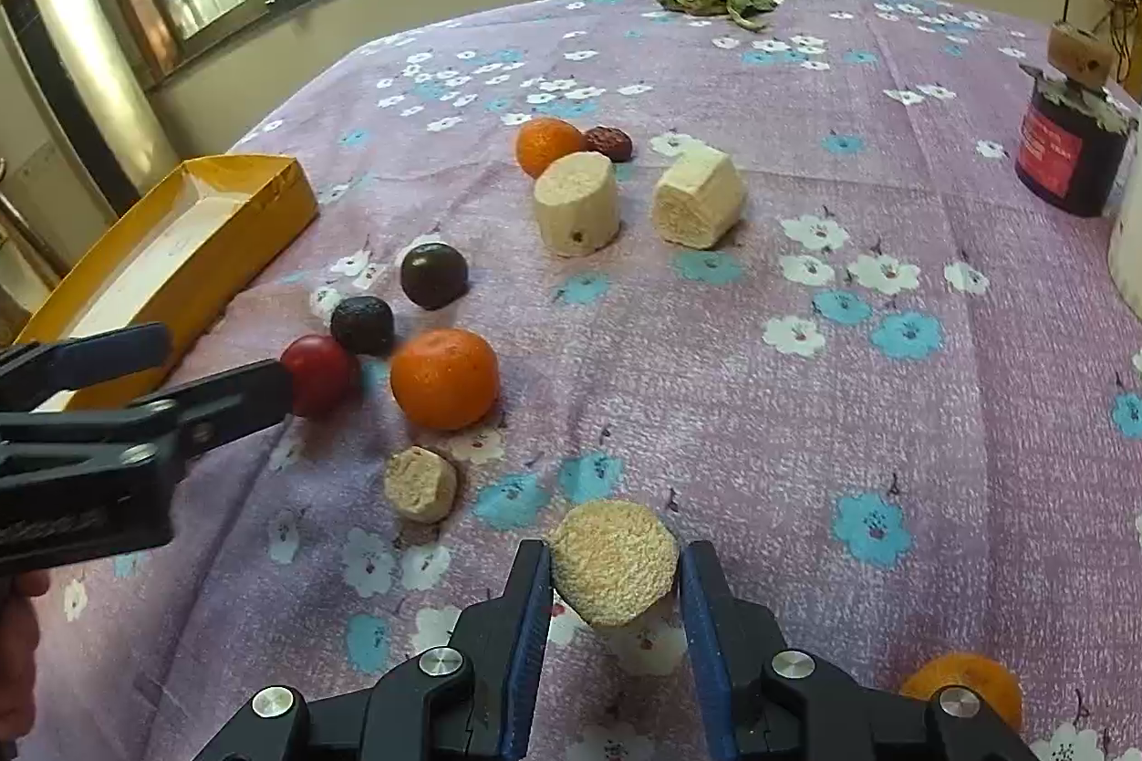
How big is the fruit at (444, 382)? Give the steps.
True span ≈ 3.3 cm
Edges: (444, 328), (444, 431)
Span in pixels = 431 - 328 = 103 px
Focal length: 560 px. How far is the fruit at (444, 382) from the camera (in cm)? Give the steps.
Depth = focal length · true span / span in pixels = 560 · 3.3 / 103 = 17.9 cm
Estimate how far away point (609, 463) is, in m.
0.163
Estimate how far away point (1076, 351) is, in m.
0.153
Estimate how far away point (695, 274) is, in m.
0.202
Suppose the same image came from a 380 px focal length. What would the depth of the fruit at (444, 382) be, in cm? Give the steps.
Depth = focal length · true span / span in pixels = 380 · 3.3 / 103 = 12.2 cm
